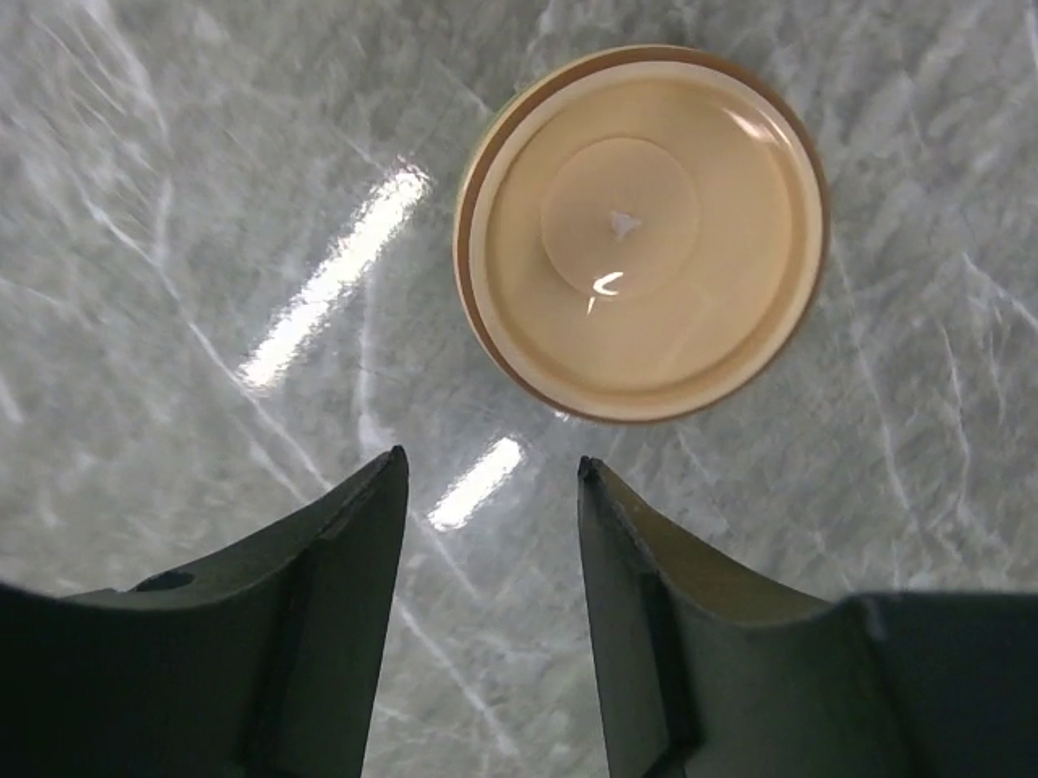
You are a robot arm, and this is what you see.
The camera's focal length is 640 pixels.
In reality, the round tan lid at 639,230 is 11.0 cm wide.
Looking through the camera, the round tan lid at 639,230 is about 18.7 cm away.
